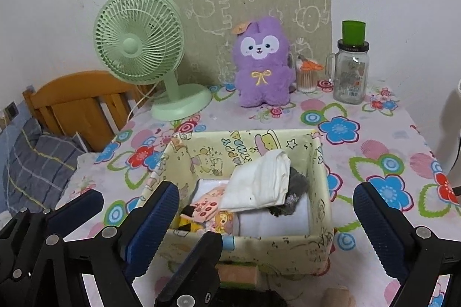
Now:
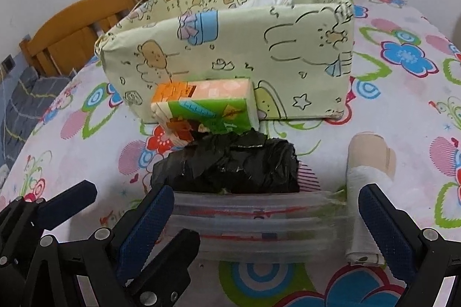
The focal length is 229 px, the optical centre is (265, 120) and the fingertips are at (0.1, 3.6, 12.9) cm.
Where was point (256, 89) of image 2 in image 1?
[260, 266]
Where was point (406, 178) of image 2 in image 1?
out of view
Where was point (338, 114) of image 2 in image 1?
[318, 271]
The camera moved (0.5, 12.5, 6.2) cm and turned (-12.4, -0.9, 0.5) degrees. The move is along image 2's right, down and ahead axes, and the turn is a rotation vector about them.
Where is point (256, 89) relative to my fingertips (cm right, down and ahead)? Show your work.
Match in image 1: (260, 266)
Lens distortion: too large to triangulate
Depth ~ 16.4 cm
Right of the camera = (x - centre x) * depth / focal length = (256 - 265) * 16.4 / 229 = -0.6 cm
Down from the camera = (y - centre y) * depth / focal length = (89 - 120) * 16.4 / 229 = -2.2 cm
Offset = (right, down, depth) - fingertips = (-0.6, -2.2, 16.4) - (0.1, 3.6, 12.9) = (-0.7, -5.8, 3.5) cm
Between the fingers? no
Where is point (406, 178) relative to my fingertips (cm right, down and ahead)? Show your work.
Match in image 1: out of view, so can't triangulate
Depth ~ 13.9 cm
Right of the camera ~ 10.1 cm
Down from the camera ~ 4.2 cm
Offset = (right, down, depth) - fingertips = (10.1, 4.2, 13.9) - (0.1, 3.6, 12.9) = (10.0, 0.6, 1.0) cm
Between the fingers? no
